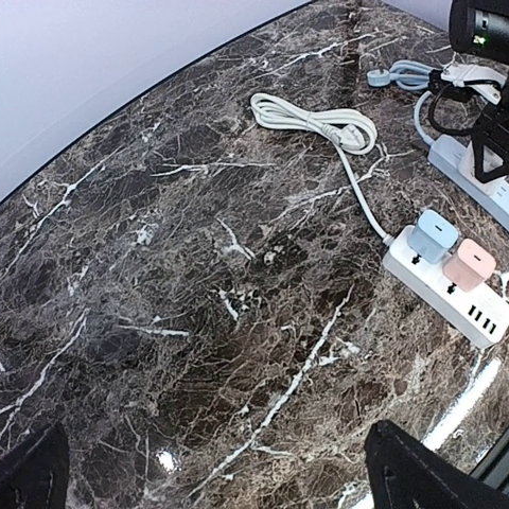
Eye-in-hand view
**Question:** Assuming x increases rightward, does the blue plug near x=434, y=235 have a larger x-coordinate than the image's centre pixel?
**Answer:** yes

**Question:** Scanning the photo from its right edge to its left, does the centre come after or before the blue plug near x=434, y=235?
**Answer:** after

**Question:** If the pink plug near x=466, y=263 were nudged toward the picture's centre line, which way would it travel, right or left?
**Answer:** left

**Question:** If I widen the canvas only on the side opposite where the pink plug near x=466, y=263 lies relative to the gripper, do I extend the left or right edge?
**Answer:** left

